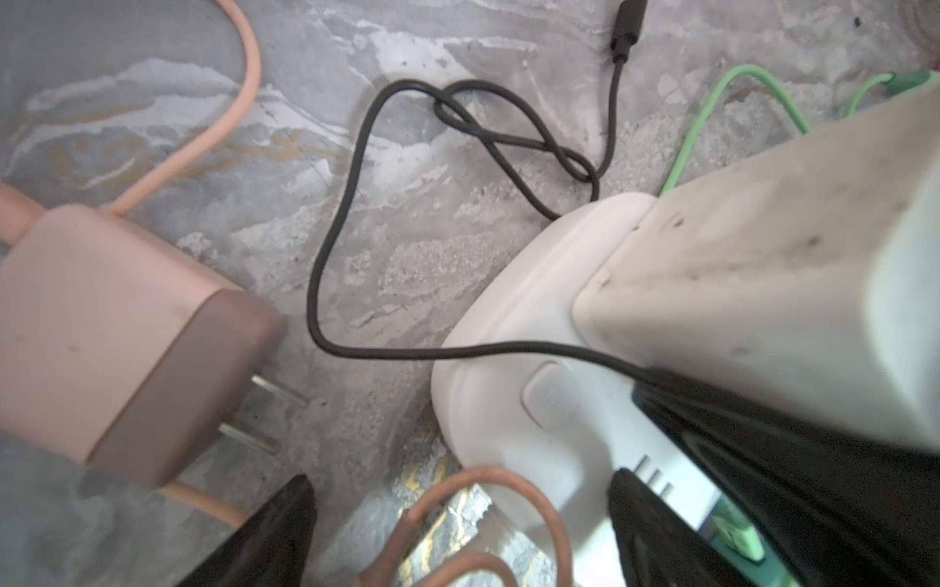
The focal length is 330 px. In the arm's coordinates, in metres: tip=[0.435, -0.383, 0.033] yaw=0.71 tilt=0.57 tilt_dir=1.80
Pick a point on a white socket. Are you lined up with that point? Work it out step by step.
White socket: pixel (498, 406)
Where the gripper would land: (442, 459)
Offset right in the picture ≈ 0.007 m
Offset up in the picture ≈ 0.024 m
Picture right, in the arm's axes = (cos(yaw), sin(yaw)) = (cos(0.71), sin(0.71)) = (0.758, 0.652)
Picture up, in the arm's axes = (-sin(yaw), cos(yaw)) = (-0.652, 0.758)
Move = offset right * picture right + offset up * picture up = 0.007 * (0.758, 0.652) + 0.024 * (-0.652, 0.758) = (-0.010, 0.023) m
Target = tip + move = (0.435, -0.383) + (-0.010, 0.023) = (0.425, -0.360) m
Distance to move = sqrt((-0.010)^2 + 0.023^2) = 0.025 m
Lined up (within 0.02 m)? 0.025 >= 0.02, so no
